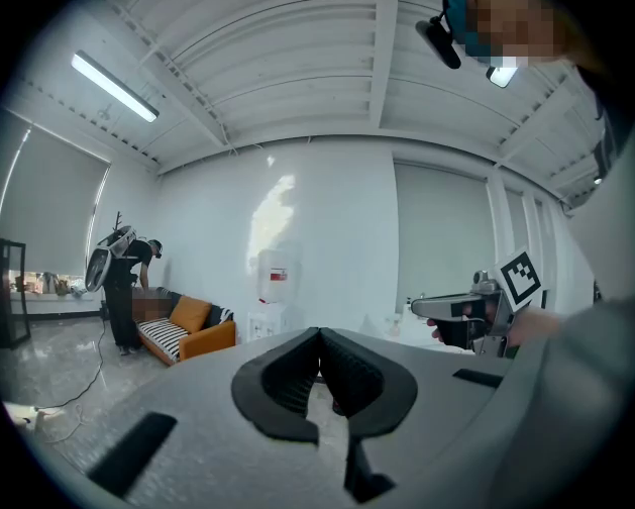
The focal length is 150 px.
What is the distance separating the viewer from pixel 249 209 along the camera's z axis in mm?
1646

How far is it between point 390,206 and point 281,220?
1.132m

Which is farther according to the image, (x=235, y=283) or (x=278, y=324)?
(x=235, y=283)

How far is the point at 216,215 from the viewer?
5.649 feet

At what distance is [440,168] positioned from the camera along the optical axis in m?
1.452

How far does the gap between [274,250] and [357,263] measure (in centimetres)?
76.7

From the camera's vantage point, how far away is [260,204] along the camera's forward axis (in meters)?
1.628

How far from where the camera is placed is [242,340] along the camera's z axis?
148.9cm

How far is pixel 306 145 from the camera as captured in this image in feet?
5.347

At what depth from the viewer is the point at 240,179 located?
1725 mm

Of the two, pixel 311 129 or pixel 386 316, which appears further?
pixel 311 129

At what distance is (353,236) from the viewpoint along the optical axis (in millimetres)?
1432

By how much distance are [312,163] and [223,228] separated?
1.312 meters

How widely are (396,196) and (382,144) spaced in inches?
27.60

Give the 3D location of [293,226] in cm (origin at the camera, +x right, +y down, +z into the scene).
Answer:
(-24.9, -28.6, 153.6)

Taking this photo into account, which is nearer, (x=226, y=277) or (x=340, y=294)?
(x=340, y=294)

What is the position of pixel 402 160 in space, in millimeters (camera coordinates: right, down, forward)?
(1027, -1150, 1536)

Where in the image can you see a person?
(119, 284)
